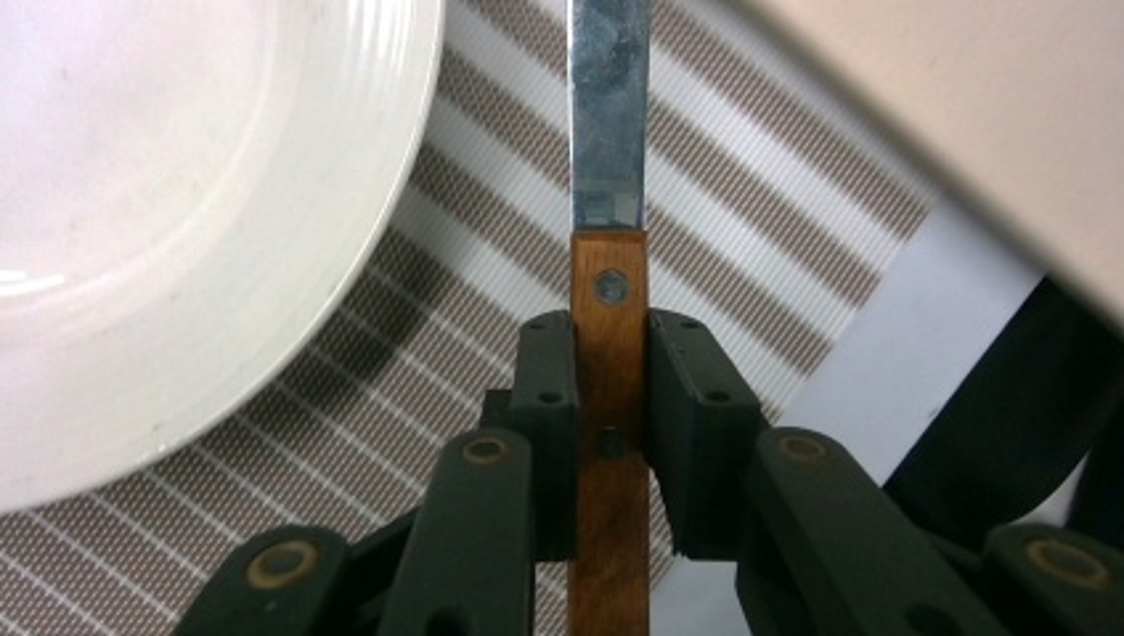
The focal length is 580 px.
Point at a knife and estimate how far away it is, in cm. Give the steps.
Location: (603, 364)
Edges: (573, 318), (645, 318)
Span in pixels = 645 - 573 = 72 px
Actual span ≈ 1.1 cm
Depth = focal length * actual span / span in pixels = 580 * 1.1 / 72 = 8.9 cm
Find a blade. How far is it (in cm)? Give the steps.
Location: (595, 102)
Edges: (571, 115), (645, 115)
Span in pixels = 645 - 571 = 74 px
Actual span ≈ 1.1 cm
Depth = focal length * actual span / span in pixels = 580 * 1.1 / 74 = 8.6 cm
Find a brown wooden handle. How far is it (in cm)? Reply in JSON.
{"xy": [605, 253], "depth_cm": 9.0}
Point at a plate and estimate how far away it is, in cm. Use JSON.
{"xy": [213, 120], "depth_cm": 14.0}
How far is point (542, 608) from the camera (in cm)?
15.1
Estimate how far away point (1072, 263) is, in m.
0.14
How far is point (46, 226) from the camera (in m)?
0.14
